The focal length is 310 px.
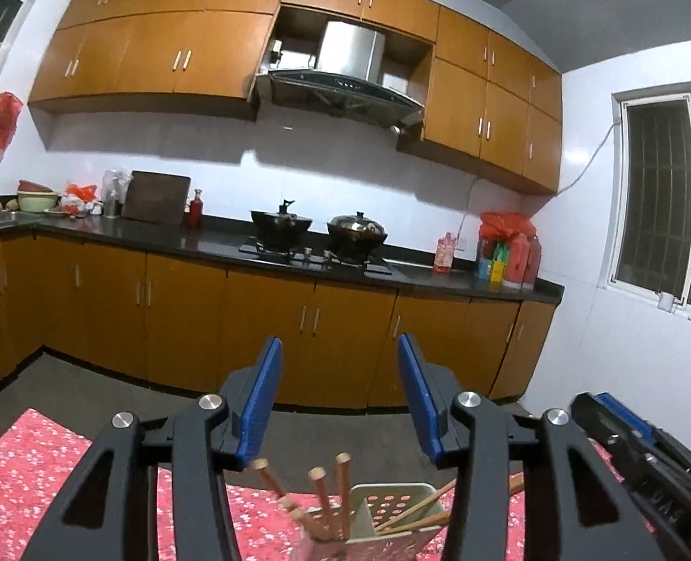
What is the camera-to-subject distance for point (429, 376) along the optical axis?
0.302 feet

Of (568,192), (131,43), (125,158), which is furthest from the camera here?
(568,192)

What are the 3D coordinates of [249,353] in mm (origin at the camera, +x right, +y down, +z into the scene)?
(-434, 334, 1333)

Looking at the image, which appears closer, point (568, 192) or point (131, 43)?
point (131, 43)

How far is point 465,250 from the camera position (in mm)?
2071

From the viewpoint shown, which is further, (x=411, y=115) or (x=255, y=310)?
(x=411, y=115)

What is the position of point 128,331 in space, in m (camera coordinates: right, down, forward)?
(-1.021, 0.258, 1.188)

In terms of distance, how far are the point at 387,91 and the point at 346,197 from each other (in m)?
0.703

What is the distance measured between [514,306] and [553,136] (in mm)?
1241

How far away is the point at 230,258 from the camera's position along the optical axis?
47.92 inches

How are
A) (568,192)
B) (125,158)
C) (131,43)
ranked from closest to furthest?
1. (131,43)
2. (125,158)
3. (568,192)

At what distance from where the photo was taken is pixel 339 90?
1.280 m

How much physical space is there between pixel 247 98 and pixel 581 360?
2.341 meters

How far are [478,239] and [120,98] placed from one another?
250.7cm

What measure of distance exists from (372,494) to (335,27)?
1894mm

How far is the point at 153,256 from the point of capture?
114.2cm

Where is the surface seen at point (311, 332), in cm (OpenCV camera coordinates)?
(-14.9, 23.2, 136.9)

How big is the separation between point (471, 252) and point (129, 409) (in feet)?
7.523

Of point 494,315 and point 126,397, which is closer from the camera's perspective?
point 126,397

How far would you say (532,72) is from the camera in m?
1.483

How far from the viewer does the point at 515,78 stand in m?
1.474

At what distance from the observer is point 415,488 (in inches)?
10.23

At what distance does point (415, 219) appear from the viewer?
6.381 ft
